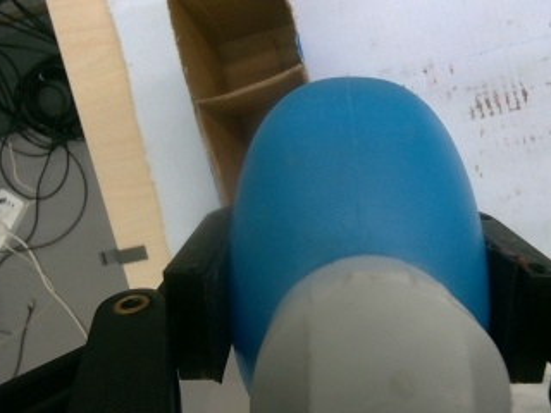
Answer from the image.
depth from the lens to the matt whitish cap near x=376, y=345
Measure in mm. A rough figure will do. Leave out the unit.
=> 52
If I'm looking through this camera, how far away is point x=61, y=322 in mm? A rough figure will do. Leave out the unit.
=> 1348
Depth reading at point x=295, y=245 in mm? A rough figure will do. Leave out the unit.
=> 77
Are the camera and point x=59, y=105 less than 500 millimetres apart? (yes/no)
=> No.
